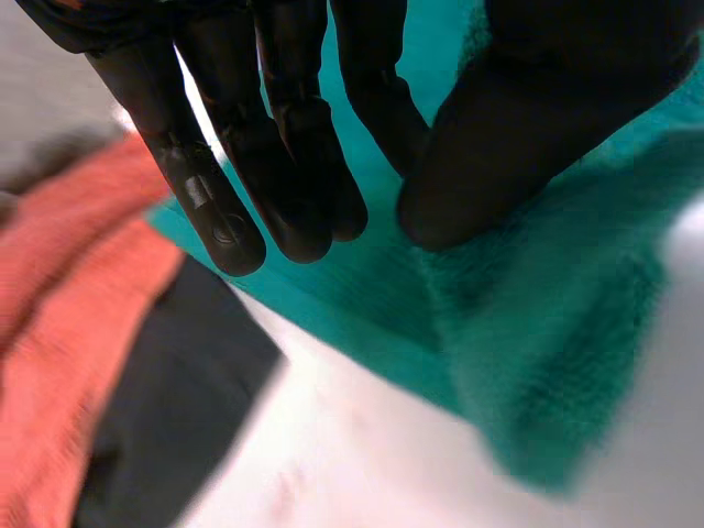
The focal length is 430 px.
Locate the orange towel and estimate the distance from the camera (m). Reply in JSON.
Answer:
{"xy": [55, 330], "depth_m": 0.243}

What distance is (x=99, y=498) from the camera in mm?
206

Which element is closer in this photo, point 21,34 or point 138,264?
point 138,264

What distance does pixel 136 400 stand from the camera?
213 millimetres

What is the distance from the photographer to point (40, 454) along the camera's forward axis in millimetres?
210

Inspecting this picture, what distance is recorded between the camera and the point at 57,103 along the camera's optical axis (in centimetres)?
56.6

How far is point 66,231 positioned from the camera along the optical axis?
27.4 cm

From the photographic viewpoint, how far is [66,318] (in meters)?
0.246

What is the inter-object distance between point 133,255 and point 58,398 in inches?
3.59

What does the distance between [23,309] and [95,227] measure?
65 millimetres

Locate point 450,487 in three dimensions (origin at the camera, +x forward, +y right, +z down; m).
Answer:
(0.172, 0.039, 0.088)

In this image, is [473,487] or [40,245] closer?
[473,487]

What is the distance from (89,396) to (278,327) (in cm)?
10.2

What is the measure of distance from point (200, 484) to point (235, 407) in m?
0.040

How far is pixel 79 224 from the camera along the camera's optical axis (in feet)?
0.916

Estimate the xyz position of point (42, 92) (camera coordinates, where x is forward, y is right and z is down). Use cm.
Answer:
(55.2, -40.1, -22.6)

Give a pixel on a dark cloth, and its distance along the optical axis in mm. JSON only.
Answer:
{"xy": [176, 407], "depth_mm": 213}

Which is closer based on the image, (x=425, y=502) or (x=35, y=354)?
(x=425, y=502)

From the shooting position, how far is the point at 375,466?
7.29 inches

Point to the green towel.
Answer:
(517, 330)
